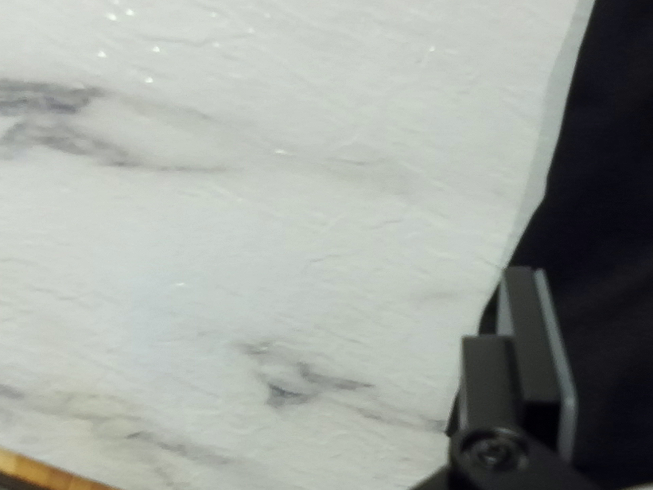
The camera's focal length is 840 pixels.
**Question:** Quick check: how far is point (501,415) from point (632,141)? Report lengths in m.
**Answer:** 0.149

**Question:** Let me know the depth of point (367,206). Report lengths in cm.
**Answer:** 28.0

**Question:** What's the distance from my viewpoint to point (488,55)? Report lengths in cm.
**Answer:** 25.6

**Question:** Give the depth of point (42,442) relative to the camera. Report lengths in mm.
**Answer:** 343

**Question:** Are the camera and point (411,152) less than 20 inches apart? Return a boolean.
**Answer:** True

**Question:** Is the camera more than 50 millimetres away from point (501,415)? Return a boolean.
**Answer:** True

